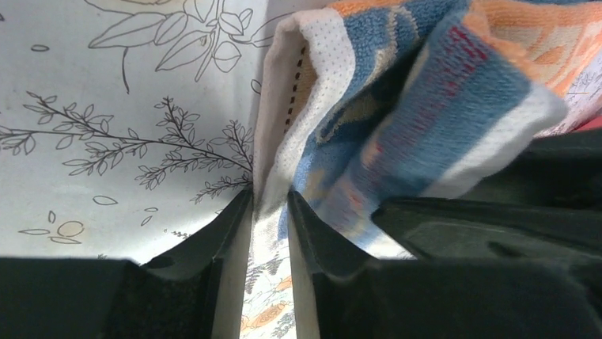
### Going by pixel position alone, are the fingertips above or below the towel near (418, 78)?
Below

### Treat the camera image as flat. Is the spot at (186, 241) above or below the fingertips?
Below

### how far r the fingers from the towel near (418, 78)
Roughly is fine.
Around 8 centimetres

